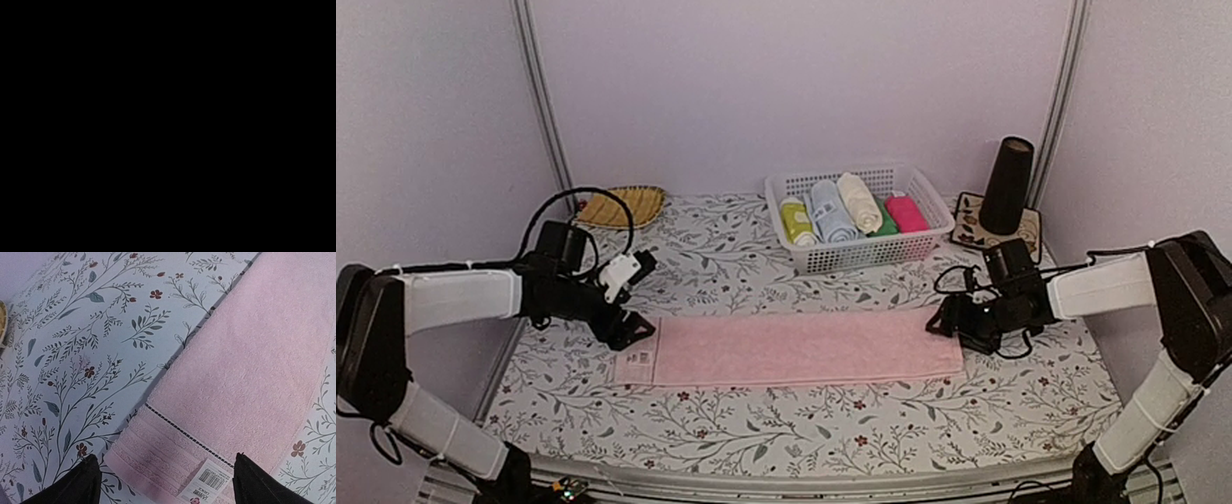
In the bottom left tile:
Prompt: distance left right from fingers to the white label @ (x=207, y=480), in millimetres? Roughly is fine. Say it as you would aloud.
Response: right: thirty-nine millimetres

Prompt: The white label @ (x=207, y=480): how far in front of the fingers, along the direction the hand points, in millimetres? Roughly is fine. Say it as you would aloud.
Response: thirty millimetres

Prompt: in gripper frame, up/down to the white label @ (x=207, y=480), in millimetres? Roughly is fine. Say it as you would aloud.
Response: down: sixty-nine millimetres

